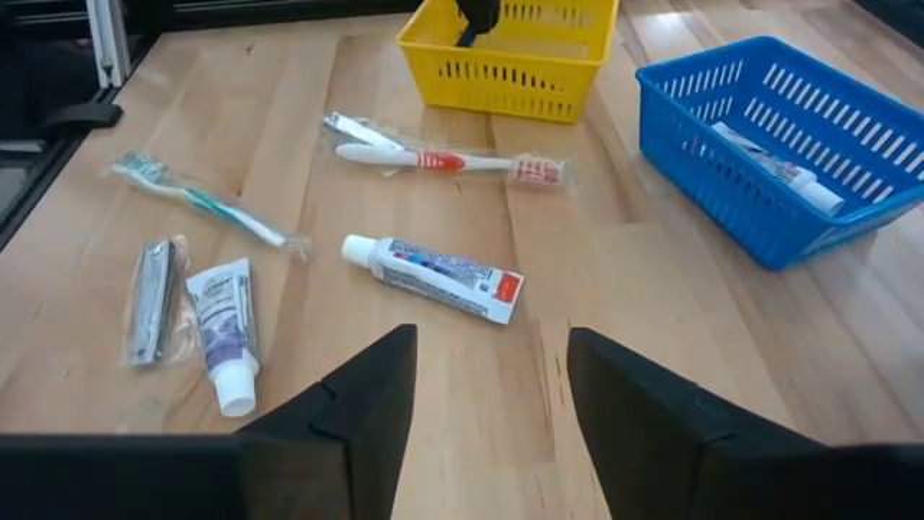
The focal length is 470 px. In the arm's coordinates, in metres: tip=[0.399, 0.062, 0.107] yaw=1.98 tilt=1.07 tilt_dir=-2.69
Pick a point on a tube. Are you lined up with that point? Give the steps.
Tube: pixel (477, 288)
Spot straight below the gripper: (500, 490)
Error right in the picture ≈ -0.008 m
Error up in the picture ≈ 0.100 m
Picture right, in the arm's axes = (cos(yaw), sin(yaw)) = (cos(1.98), sin(1.98)) = (-0.398, 0.917)
Picture up, in the arm's axes = (-sin(yaw), cos(yaw)) = (-0.917, -0.398)
Move = error right · picture right + error up · picture up = -0.008 · (-0.398, 0.917) + 0.100 · (-0.917, -0.398) = (-0.089, -0.047) m
Target = tip + move = (0.399, 0.062) + (-0.089, -0.047) = (0.310, 0.015) m
Length of the move = √((-0.089)² + (-0.047)²) = 0.101 m
Lined up (within 0.02 m)? 0.101 ≥ 0.02, so no
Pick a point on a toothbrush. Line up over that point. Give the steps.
Toothbrush: pixel (534, 171)
Spot straight below the gripper: (500, 490)
Error right in the picture ≈ 0.032 m
Error up in the picture ≈ 0.191 m
Picture right, in the arm's axes = (cos(yaw), sin(yaw)) = (cos(1.98), sin(1.98)) = (-0.398, 0.917)
Picture up, in the arm's axes = (-sin(yaw), cos(yaw)) = (-0.917, -0.398)
Move = error right · picture right + error up · picture up = 0.032 · (-0.398, 0.917) + 0.191 · (-0.917, -0.398) = (-0.188, -0.047) m
Target = tip + move = (0.399, 0.062) + (-0.188, -0.047) = (0.211, 0.015) m
Length of the move = √((-0.188)² + (-0.047)²) = 0.194 m
Lined up to begin with (within 0.02 m)? 0.194 ≥ 0.02, so no
